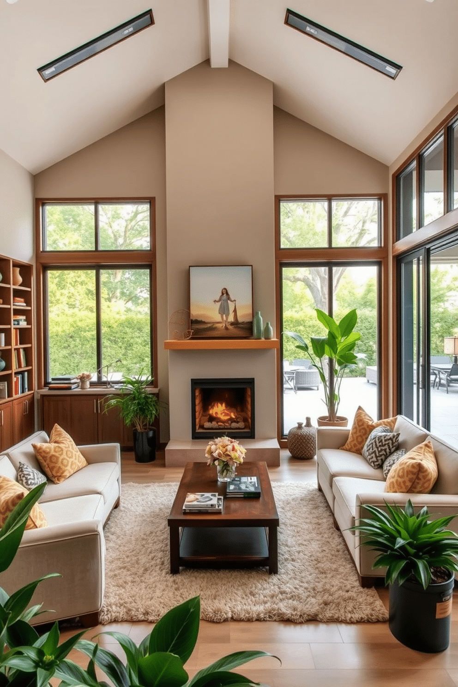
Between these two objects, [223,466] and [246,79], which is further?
[246,79]

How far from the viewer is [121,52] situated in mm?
4805

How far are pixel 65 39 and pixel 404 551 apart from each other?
15.6 ft

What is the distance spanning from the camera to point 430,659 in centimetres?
231

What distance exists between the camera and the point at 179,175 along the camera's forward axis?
5.91 m

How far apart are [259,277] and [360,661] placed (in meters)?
4.35

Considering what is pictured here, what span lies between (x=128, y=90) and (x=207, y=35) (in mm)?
1060

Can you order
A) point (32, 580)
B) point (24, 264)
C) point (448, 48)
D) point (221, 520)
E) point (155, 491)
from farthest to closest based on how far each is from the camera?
point (24, 264), point (155, 491), point (448, 48), point (221, 520), point (32, 580)

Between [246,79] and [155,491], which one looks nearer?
[155,491]

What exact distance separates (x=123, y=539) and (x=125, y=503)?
77cm

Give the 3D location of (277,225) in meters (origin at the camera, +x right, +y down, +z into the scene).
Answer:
(0.63, -1.54, 6.26)

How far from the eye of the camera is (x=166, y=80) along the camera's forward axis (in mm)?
5848

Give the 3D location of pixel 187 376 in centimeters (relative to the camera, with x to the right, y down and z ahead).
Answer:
(-51, 41, 591)

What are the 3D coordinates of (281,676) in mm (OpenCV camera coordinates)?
(243, 1531, 2209)

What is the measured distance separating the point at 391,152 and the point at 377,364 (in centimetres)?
263

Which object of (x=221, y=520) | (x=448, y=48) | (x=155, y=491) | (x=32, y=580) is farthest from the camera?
(x=155, y=491)

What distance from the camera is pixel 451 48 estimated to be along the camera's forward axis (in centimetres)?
365

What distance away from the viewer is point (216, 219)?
5.93m

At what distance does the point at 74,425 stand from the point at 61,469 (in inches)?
96.5

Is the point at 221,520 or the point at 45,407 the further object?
the point at 45,407

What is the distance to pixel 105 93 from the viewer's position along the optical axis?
532cm

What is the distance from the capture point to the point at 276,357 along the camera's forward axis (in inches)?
244

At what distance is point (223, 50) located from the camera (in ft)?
18.0
